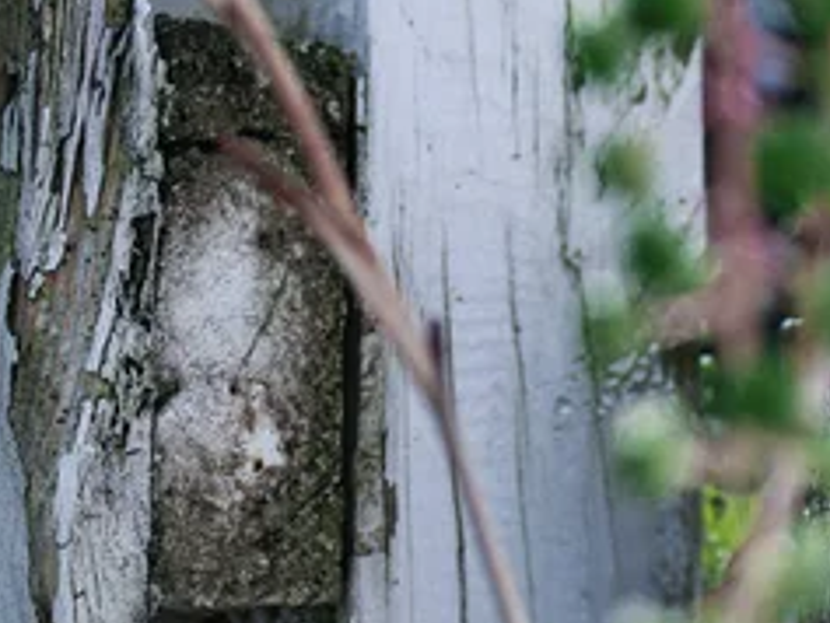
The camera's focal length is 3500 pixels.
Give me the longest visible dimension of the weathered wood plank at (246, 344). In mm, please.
105mm
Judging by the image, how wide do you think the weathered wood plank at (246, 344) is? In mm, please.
35mm
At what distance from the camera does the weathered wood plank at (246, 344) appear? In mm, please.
649mm
